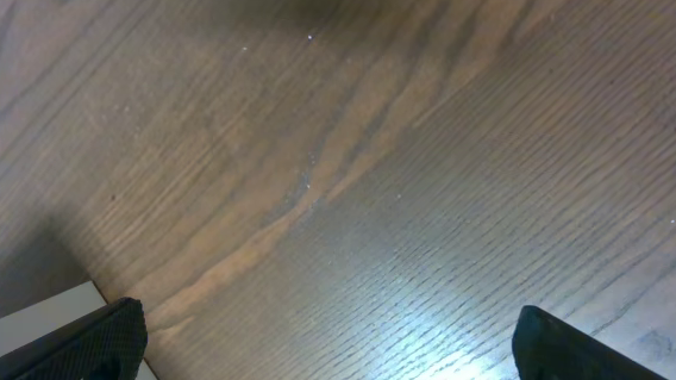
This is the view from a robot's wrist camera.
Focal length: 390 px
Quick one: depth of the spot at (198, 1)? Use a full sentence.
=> The spot at (198, 1) lies at roughly 10.5 in from the camera.
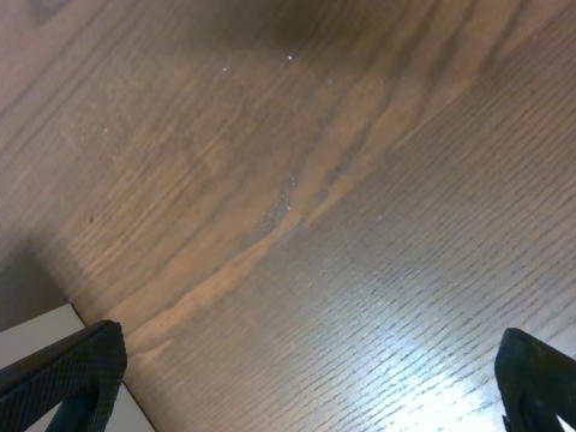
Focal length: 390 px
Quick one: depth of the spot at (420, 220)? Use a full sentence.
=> The spot at (420, 220) lies at roughly 9.5 in from the camera.
